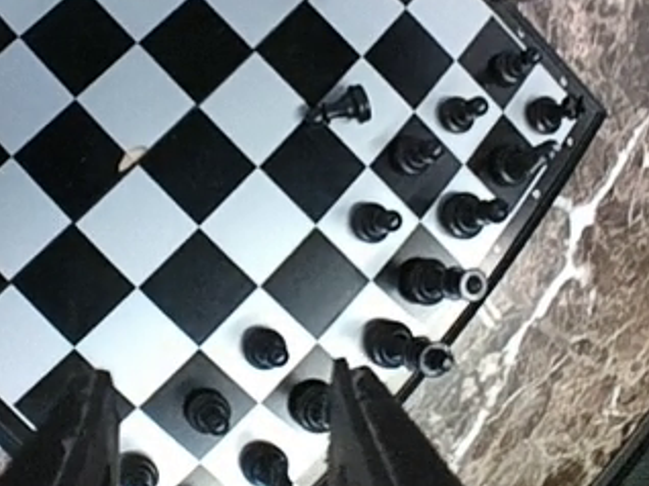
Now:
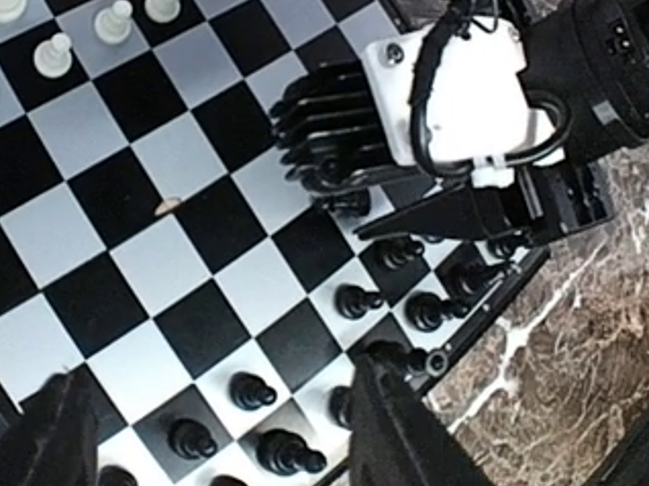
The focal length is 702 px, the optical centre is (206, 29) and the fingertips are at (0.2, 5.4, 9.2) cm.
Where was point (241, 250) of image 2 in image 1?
[227, 190]
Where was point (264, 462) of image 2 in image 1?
[297, 419]
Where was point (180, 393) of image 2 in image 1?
[186, 363]
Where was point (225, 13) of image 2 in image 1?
out of view
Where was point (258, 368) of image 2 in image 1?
[271, 319]
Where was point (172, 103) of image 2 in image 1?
[116, 40]
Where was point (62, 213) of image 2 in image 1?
[16, 193]
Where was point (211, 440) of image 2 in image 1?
[228, 408]
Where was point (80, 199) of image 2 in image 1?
[32, 172]
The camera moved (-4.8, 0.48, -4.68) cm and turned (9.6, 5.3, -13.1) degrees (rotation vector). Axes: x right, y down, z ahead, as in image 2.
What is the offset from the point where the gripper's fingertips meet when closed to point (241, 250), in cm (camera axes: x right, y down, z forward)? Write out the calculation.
Same point in image 1: (227, 190)
Lens distortion: small
Without the rotation = (227, 190) rotated by (-9.6, -5.3, 13.1) degrees = (109, 313)
Parallax in x = 109 - 241 = -132 px
Pixels from centre = 109 - 206 = -97 px
Depth = (focal length × move right - pixels from centre × move ahead) / parallax = (702 × (-4.8) - (-97) × (-4.68)) / (-132) = (-3369.6 - 453.96) / (-132) = -3823.56 / (-132) = 29.0 cm
Right of the camera ≈ 1.5 cm
Down from the camera ≈ 9.4 cm
From the fingertips = (right, down, depth) - fingertips = (1.5, 9.4, 29.0) - (0.2, 5.4, 9.2) = (1.3, 4.0, 19.8) cm
If I closed now, would that point be between the fingertips? no
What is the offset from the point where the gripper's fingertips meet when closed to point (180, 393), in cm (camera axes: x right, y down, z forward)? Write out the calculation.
Same point in image 1: (186, 363)
Lens distortion: large, but it has little effect on this depth
Without the rotation = (186, 363) rotated by (-9.6, -5.3, 13.1) degrees = (17, 503)
Parallax in x = 17 - 180 = -163 px
Pixels from centre = 17 - 206 = -189 px
Depth = (focal length × move right - pixels from centre × move ahead) / parallax = (702 × (-4.8) - (-189) × (-4.68)) / (-163) = (-3369.6 - 884.52) / (-163) = -4254.12 / (-163) = 26.1 cm
Right of the camera ≈ -1.1 cm
Down from the camera ≈ 14.9 cm
From the fingertips = (right, down, depth) - fingertips = (-1.1, 14.9, 26.1) - (0.2, 5.4, 9.2) = (-1.3, 9.5, 16.9) cm
If I closed now, would that point be between the fingertips? no
